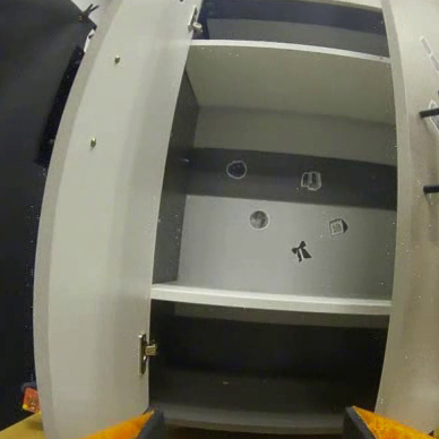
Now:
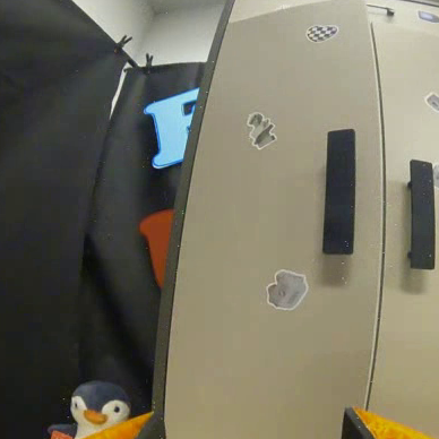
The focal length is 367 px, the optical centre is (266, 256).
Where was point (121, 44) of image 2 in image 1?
[87, 12]
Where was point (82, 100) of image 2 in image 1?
[46, 67]
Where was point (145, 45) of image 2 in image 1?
[109, 11]
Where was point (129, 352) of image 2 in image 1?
hidden
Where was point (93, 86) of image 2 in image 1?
[58, 54]
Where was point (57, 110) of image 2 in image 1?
[21, 78]
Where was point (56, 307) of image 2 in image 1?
[19, 265]
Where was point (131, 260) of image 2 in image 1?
hidden
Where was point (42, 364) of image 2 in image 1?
[8, 321]
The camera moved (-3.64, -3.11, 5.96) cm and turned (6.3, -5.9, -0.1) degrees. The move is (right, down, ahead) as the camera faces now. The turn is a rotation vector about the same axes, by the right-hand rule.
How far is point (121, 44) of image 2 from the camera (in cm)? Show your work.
In image 1: (87, 12)
Lens distortion: too large to triangulate
Depth by eye ≈ 108.8 cm
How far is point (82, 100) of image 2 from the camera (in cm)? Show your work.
In image 1: (46, 67)
Lens distortion: too large to triangulate
Depth by eye ≈ 95.1 cm
